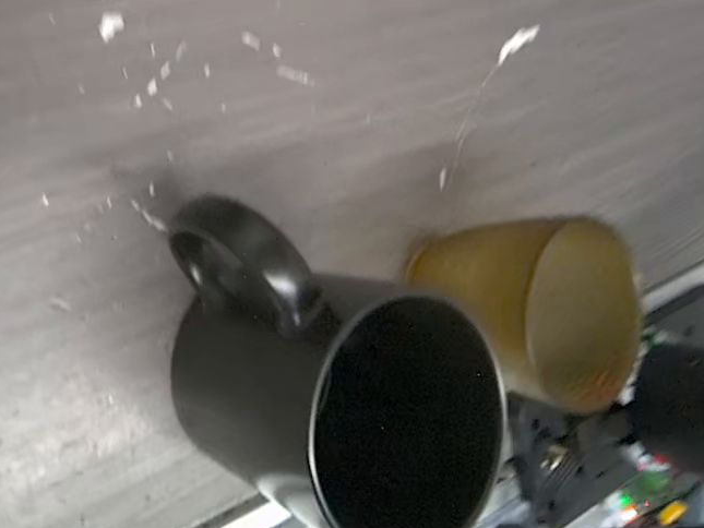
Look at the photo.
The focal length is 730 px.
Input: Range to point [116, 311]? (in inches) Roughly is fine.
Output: About 11 in
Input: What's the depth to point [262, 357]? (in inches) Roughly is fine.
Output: About 10 in
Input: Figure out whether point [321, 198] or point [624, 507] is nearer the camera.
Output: Point [321, 198]
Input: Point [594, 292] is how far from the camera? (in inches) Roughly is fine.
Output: About 14 in
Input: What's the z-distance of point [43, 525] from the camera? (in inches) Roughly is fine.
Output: About 10 in
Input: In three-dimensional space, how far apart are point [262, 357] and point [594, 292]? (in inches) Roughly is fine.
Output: About 7 in
